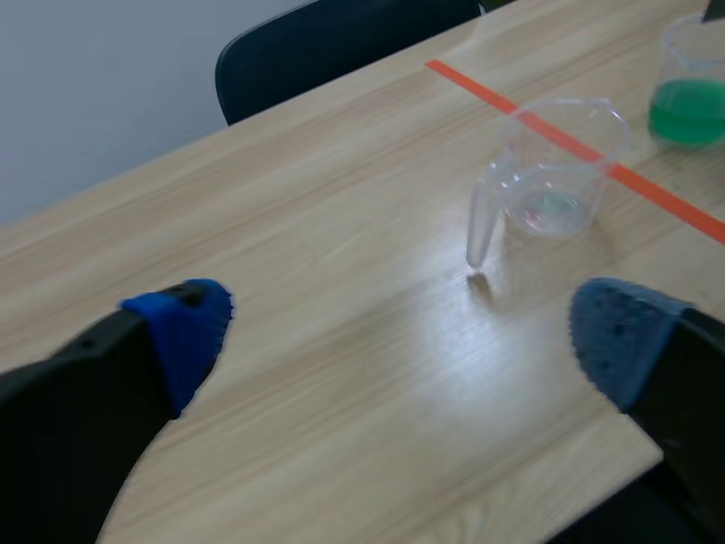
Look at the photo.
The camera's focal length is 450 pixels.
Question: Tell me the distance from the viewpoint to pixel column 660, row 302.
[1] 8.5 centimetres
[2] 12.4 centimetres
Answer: 1

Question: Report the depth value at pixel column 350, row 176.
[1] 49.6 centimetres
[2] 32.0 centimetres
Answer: 1

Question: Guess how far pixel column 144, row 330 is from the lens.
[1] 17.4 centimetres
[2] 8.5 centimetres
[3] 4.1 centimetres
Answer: 2

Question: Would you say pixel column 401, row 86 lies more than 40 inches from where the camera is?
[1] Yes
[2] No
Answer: 2

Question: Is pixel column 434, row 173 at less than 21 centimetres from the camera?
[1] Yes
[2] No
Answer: 2

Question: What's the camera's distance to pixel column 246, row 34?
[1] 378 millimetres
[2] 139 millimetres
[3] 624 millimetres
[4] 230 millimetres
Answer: 3

